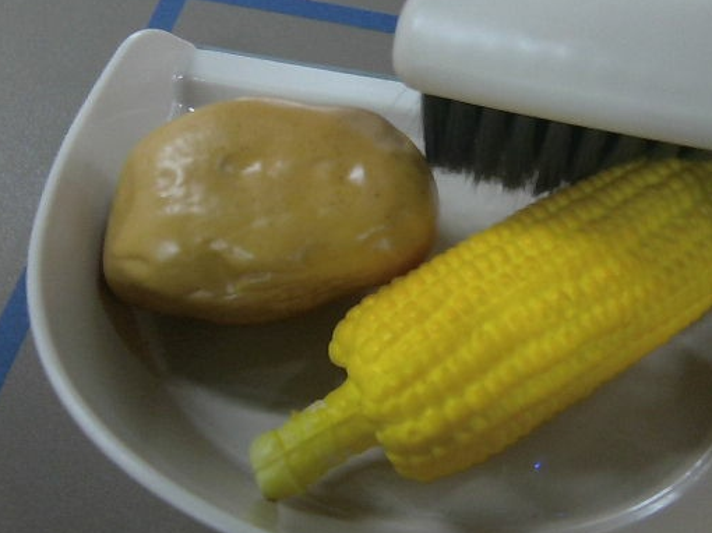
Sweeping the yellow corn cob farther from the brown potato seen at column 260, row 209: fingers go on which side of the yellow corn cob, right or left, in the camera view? left
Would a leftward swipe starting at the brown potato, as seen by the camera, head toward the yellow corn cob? no
